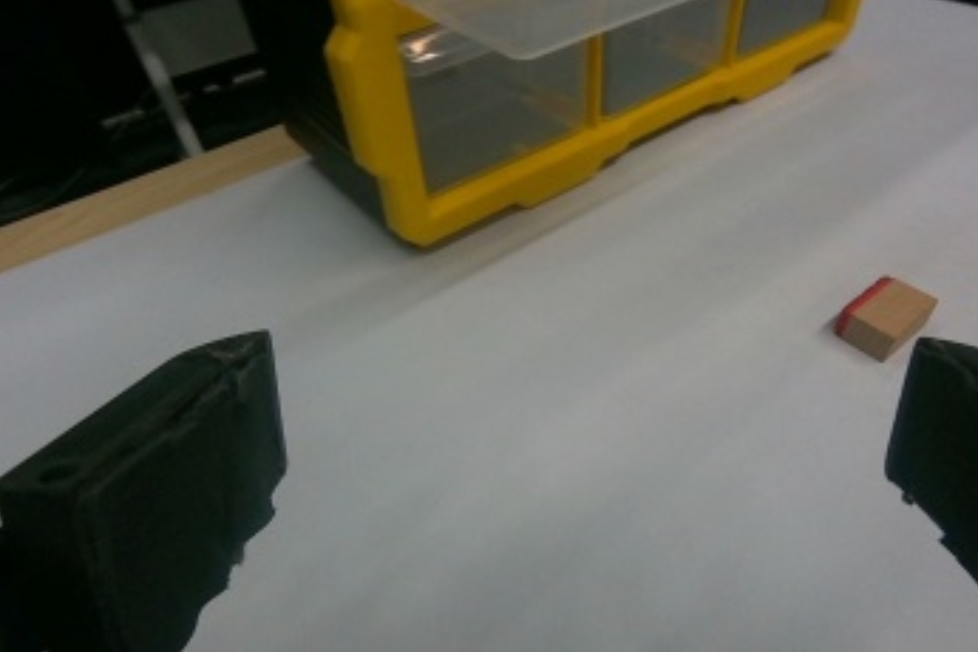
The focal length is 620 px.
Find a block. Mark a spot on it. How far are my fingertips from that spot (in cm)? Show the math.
Where the fingertips would meet: at (579, 375), depth: about 11.4 cm
Block: at (891, 318), depth: about 25.5 cm
Ahead = object depth - fingertip depth = 25.5 - 11.4 = 14.1 cm
Right of the fingertips: about 14.2 cm
Down from the fingertips: about -1.4 cm
Straight-line distance = sqrt(ahead^2 + right^2 + down^2) = sqrt(14.1^2 + 14.2^2 + (-1.4)^2) = 20.1 cm
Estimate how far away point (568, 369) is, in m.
0.265
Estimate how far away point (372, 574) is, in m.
0.206
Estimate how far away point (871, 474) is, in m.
0.222
